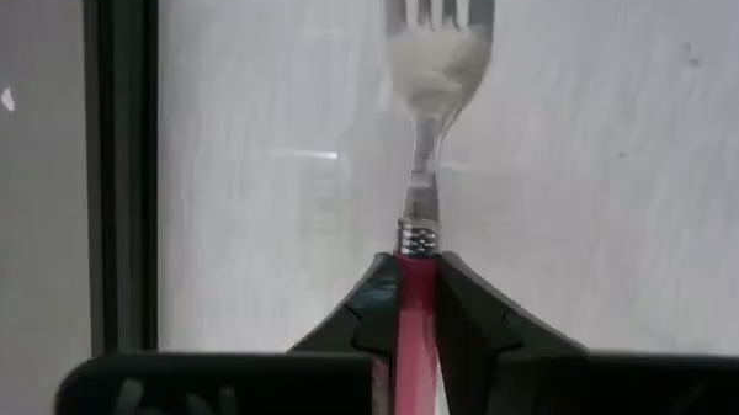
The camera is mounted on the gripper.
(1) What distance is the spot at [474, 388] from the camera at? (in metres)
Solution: 0.069
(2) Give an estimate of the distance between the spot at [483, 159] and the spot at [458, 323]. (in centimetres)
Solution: 10.4
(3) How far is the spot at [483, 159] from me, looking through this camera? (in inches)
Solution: 6.5
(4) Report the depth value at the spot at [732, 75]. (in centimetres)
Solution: 15.2
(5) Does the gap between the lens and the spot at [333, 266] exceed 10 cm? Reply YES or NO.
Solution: YES
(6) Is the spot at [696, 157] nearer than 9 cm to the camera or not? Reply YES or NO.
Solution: NO
